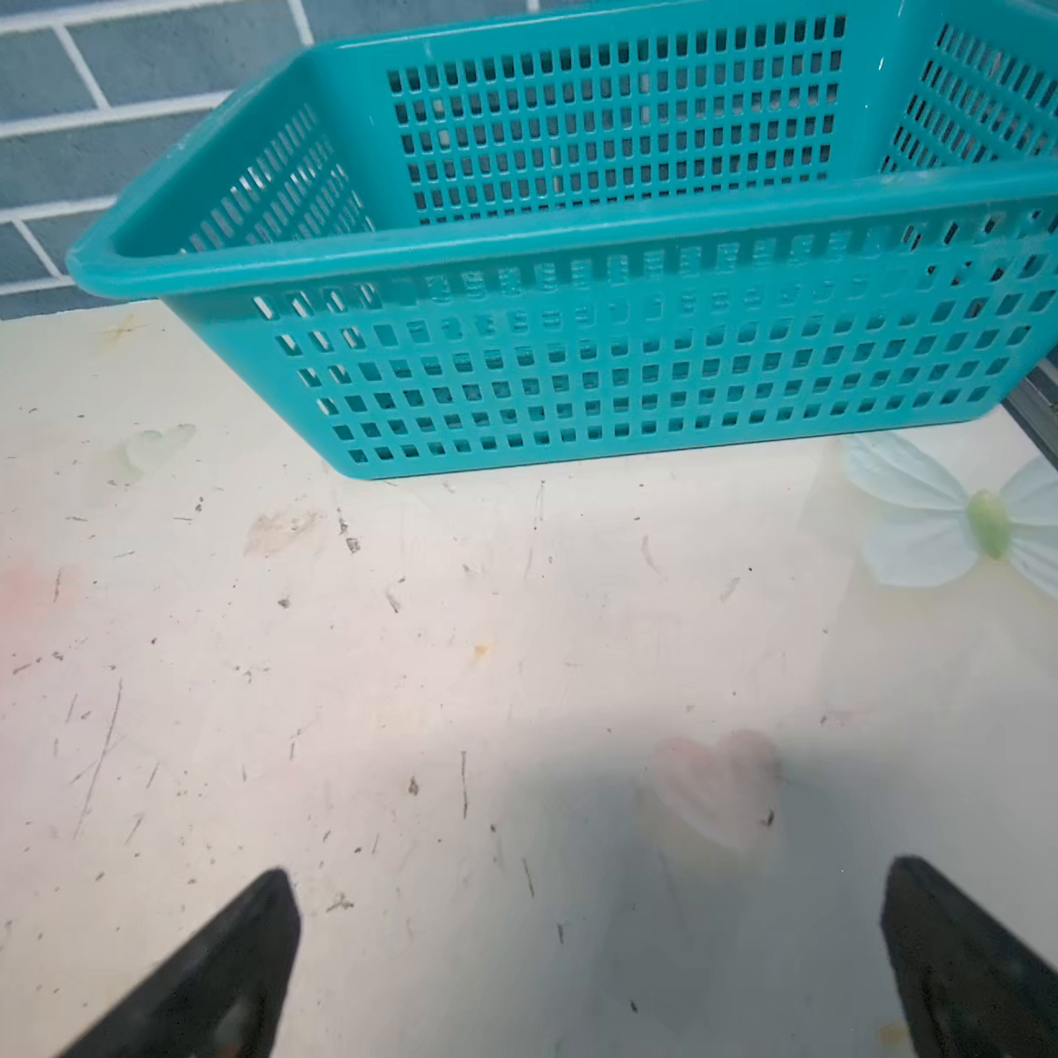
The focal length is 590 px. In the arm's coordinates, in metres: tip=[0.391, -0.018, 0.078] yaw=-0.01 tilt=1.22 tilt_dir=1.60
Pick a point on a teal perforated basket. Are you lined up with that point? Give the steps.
Teal perforated basket: pixel (637, 367)
Going straight down, the gripper lands at: (604, 971)
Gap right in the picture ≈ 0.018 m
Gap up in the picture ≈ 0.156 m
Picture right, in the arm's axes = (cos(yaw), sin(yaw)) = (cos(-0.01), sin(-0.01)) = (1.000, -0.010)
Picture up, in the arm's axes = (-sin(yaw), cos(yaw)) = (0.010, 1.000)
Move = gap right * picture right + gap up * picture up = 0.018 * (1.000, -0.010) + 0.156 * (0.010, 1.000) = (0.020, 0.156) m
New position = tip + move = (0.391, -0.018) + (0.020, 0.156) = (0.411, 0.138) m
Distance to move = sqrt(0.020^2 + 0.156^2) = 0.157 m
Lined up (within 0.02 m)? 0.157 >= 0.02, so no
